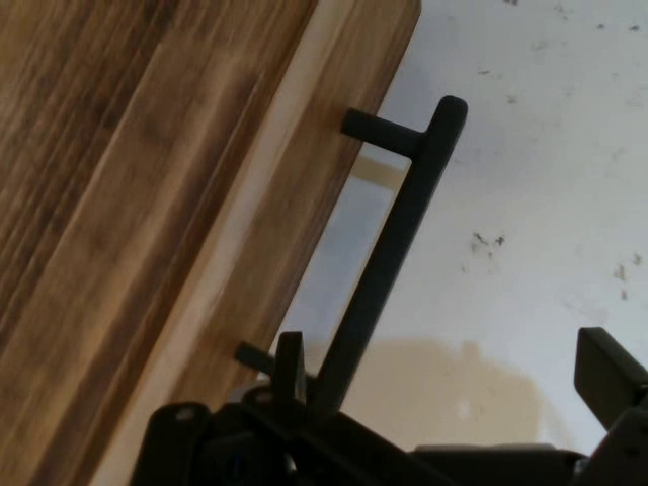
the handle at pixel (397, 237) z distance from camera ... 29 centimeters
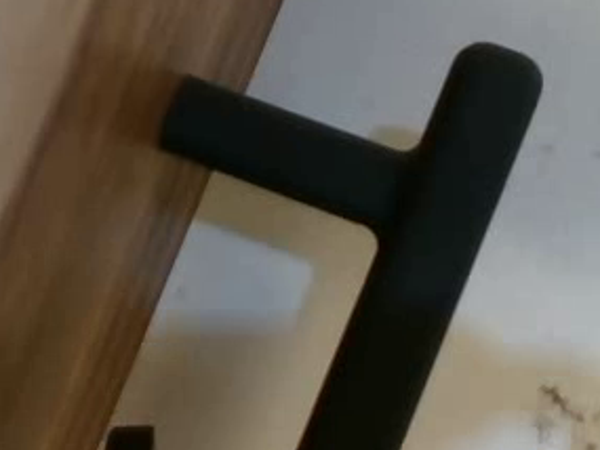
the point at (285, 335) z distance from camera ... 27 centimeters
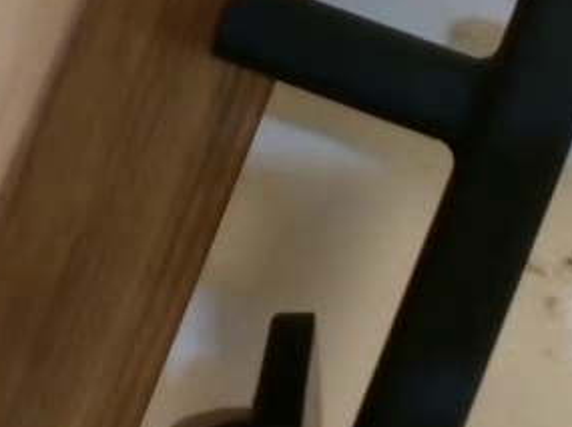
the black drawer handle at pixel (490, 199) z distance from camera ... 17 centimeters
